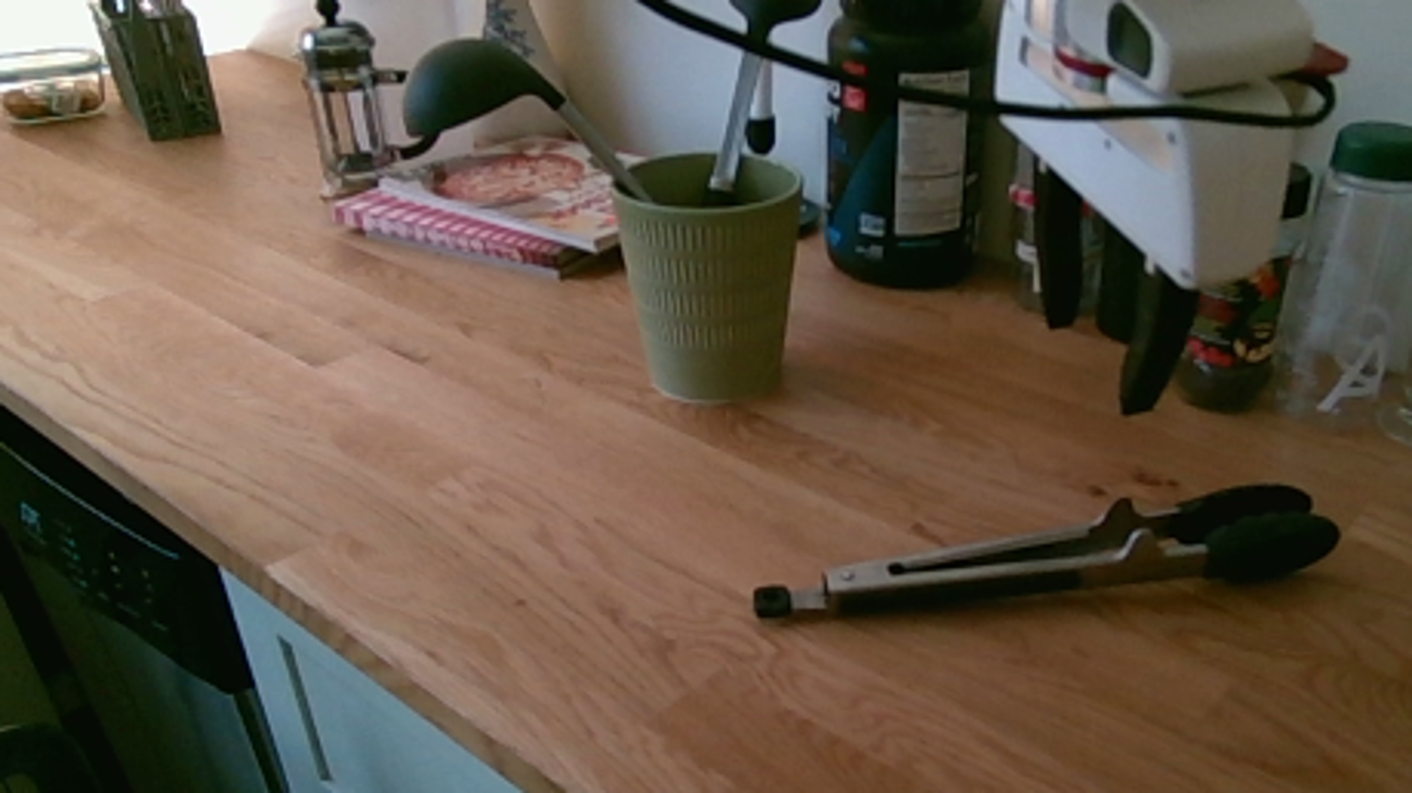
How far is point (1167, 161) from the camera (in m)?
0.476
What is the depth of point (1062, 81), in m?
0.553
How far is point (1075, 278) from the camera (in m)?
0.636
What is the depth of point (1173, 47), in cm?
43.6
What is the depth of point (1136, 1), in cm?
44.9
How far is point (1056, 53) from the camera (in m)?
0.518
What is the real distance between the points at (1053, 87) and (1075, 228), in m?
0.083
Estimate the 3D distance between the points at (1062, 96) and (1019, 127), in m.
0.053
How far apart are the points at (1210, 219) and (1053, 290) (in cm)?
17.3
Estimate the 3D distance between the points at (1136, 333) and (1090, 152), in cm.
8.3
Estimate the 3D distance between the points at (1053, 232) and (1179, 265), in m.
0.140
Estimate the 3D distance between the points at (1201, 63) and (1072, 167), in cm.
12.0
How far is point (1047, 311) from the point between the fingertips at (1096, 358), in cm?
4.2
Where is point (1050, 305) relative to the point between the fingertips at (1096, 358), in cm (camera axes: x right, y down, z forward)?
-1.9, -3.0, 2.3
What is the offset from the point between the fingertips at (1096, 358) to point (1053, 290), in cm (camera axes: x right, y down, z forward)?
-1.9, -3.7, 1.8
